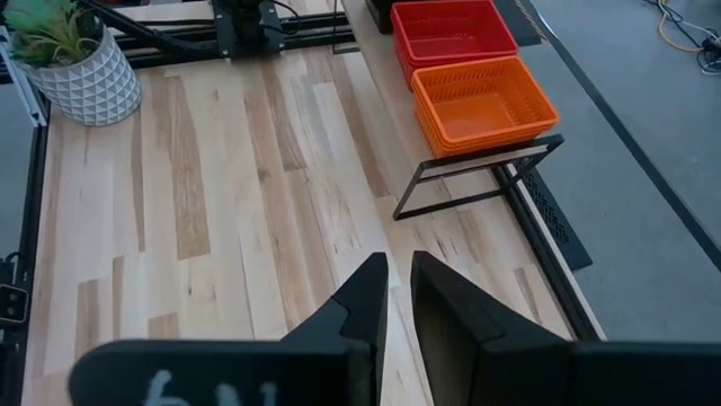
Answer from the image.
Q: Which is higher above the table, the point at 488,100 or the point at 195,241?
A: The point at 488,100.
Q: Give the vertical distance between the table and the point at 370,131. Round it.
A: 0 cm.
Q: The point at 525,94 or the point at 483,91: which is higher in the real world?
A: The point at 525,94.
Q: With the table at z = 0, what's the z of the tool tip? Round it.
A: 43 cm.
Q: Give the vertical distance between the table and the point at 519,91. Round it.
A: 20 cm.
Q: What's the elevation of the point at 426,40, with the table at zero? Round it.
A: 16 cm.
